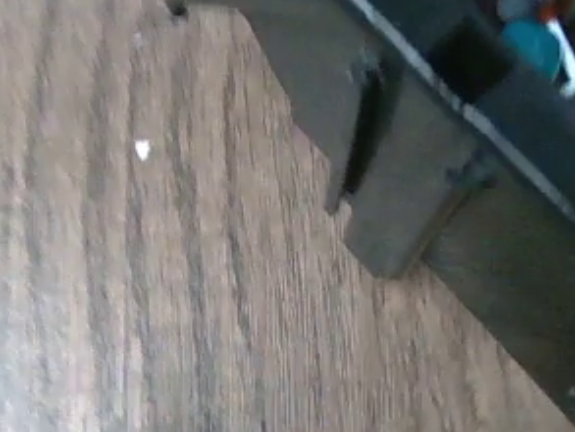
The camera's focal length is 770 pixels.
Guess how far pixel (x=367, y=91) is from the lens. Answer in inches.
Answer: 3.5 in.
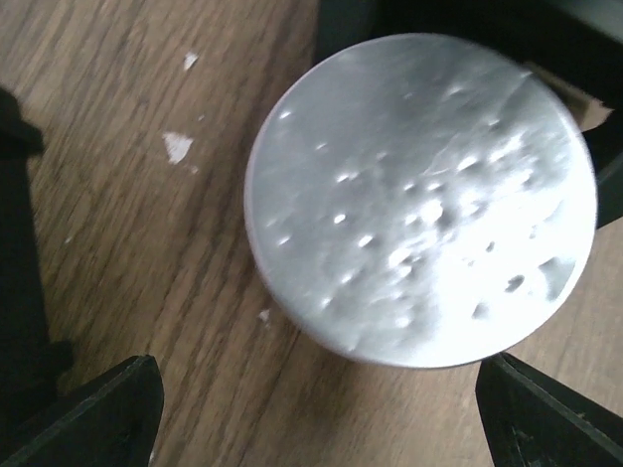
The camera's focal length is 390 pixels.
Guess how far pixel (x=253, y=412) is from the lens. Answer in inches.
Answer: 5.9 in.
